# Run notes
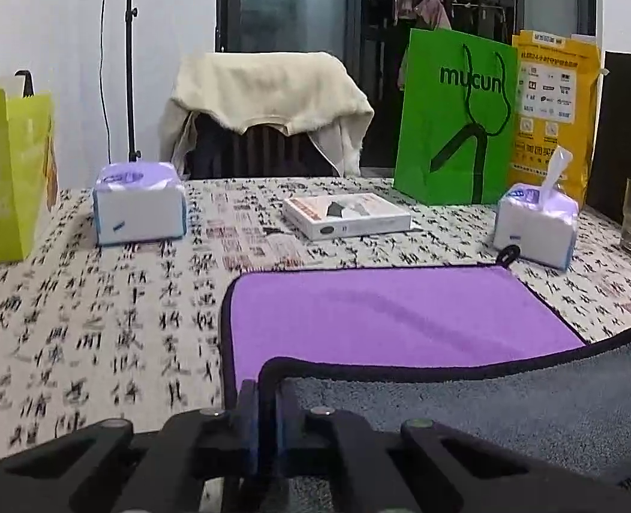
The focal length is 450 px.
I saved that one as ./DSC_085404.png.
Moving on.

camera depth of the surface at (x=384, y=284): 390 millimetres.
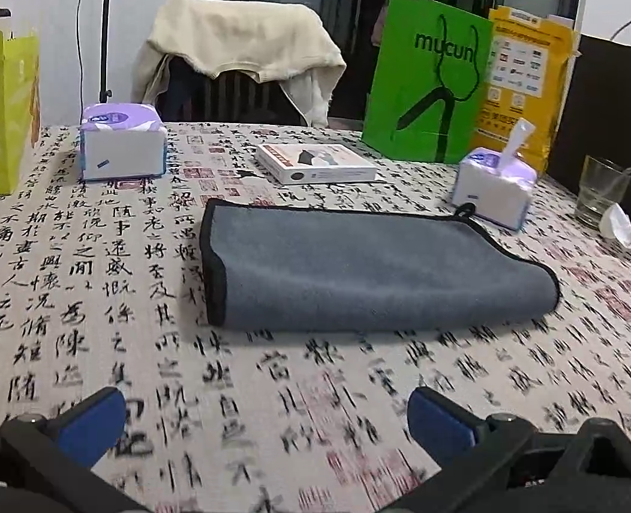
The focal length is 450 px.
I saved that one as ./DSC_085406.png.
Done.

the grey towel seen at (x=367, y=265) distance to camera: 354 millimetres.
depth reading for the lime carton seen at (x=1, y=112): 356 millimetres.
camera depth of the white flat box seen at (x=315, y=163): 540 millimetres.
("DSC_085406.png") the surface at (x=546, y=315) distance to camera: 368 millimetres.
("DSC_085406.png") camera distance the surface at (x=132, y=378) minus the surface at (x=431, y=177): -426 millimetres.
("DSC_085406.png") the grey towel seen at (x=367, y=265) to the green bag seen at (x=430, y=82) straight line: 442 millimetres.
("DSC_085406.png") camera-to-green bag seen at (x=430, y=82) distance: 661 millimetres.
